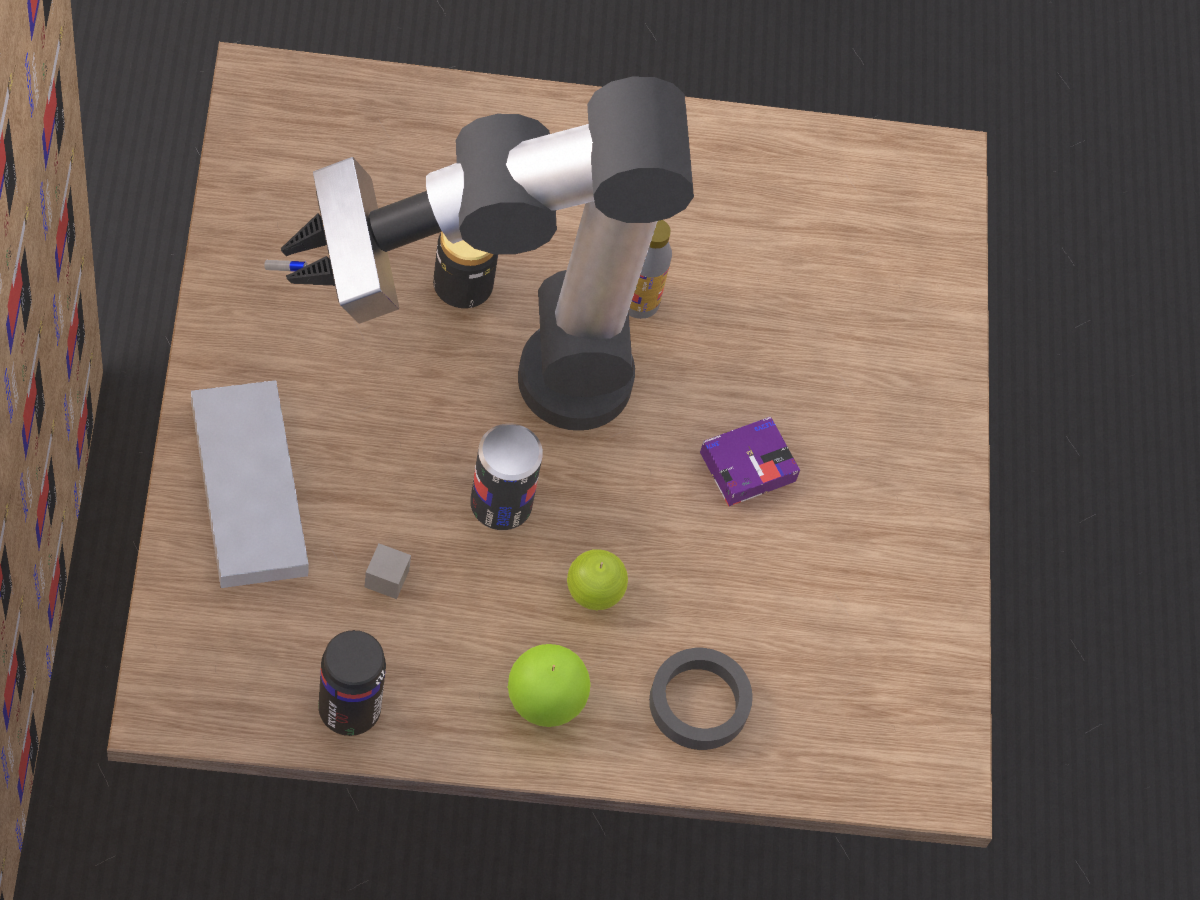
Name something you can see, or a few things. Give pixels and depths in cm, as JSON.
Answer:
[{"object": "can", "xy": [506, 476], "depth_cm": 281.6}, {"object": "jar", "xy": [463, 273], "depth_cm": 297.6}]

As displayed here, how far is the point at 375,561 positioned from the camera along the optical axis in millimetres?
2848

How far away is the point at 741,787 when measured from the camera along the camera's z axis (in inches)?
110.81

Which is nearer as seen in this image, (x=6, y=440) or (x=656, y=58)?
(x=6, y=440)

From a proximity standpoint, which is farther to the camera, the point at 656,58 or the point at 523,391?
the point at 656,58

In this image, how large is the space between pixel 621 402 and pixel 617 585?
0.227 metres

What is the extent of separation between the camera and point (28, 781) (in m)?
3.543

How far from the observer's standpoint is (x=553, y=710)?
9.080ft

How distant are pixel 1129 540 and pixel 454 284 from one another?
53.10 inches

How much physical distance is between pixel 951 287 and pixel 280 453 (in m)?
0.789

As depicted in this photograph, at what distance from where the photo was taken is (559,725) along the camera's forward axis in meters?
2.797

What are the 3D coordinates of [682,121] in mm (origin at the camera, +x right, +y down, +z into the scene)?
(78, -310, 2619)

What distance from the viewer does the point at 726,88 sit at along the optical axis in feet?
13.917

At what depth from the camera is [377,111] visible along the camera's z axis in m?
3.157

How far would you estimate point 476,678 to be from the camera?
9.312ft

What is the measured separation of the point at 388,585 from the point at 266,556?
0.421 ft

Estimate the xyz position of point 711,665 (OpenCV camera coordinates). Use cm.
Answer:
(11.5, 22.2, 285.9)
